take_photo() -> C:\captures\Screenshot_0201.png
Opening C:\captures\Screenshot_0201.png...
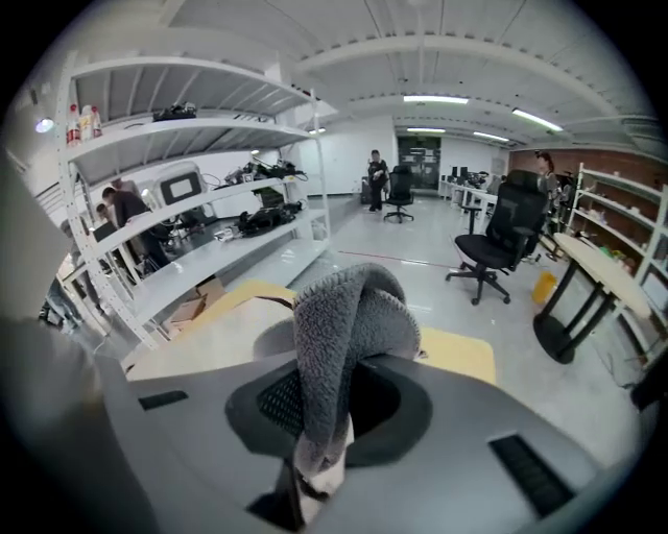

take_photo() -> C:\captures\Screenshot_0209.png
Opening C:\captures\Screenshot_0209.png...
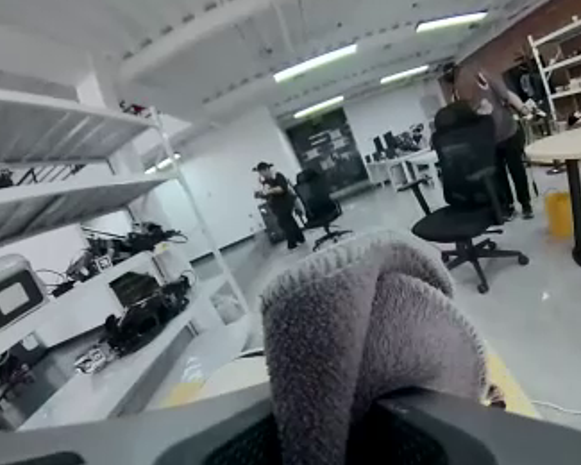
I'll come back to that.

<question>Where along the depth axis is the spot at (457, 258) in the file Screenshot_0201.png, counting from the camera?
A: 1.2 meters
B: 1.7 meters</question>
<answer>B: 1.7 meters</answer>
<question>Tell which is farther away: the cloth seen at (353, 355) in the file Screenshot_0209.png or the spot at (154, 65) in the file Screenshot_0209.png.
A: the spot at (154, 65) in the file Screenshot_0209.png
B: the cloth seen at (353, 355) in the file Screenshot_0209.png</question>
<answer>A: the spot at (154, 65) in the file Screenshot_0209.png</answer>
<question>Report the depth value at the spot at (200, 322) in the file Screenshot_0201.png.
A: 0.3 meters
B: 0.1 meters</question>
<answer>A: 0.3 meters</answer>
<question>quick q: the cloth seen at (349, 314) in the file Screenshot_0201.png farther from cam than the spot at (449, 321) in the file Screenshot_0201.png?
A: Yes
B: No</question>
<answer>B: No</answer>
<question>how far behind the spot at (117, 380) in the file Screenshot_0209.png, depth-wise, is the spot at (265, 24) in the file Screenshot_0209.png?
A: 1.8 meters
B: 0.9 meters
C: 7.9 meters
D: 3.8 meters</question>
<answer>A: 1.8 meters</answer>
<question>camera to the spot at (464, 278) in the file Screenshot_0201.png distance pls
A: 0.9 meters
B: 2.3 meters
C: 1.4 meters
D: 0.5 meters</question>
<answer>C: 1.4 meters</answer>
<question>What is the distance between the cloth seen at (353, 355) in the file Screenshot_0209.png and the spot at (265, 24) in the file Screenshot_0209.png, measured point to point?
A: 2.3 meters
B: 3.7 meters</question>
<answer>B: 3.7 meters</answer>
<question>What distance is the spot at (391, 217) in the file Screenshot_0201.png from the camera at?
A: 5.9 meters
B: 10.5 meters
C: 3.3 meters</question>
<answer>C: 3.3 meters</answer>
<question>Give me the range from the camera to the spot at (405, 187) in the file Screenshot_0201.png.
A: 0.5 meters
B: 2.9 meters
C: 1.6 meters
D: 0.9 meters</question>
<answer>B: 2.9 meters</answer>
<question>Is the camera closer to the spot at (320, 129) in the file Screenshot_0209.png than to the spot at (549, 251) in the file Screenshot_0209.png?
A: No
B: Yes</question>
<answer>A: No</answer>
